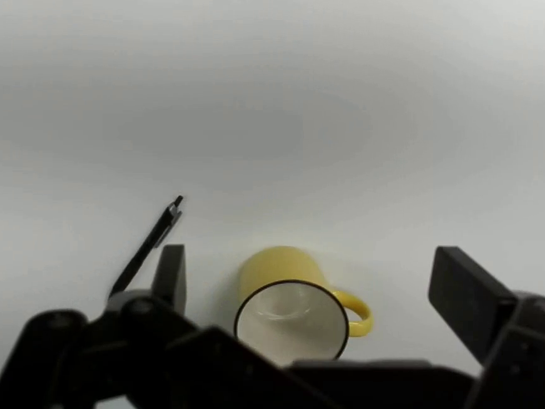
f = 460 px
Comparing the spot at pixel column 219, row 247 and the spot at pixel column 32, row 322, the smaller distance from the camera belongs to the spot at pixel column 32, row 322.
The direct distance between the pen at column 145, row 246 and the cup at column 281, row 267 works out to 14.0 centimeters.
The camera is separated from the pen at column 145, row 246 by 44.1 centimeters.
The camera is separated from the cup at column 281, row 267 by 40.0 centimeters.
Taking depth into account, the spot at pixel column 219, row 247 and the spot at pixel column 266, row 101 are 14.8 centimeters apart.
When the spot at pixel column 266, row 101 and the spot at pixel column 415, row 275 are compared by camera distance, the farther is the spot at pixel column 415, row 275.
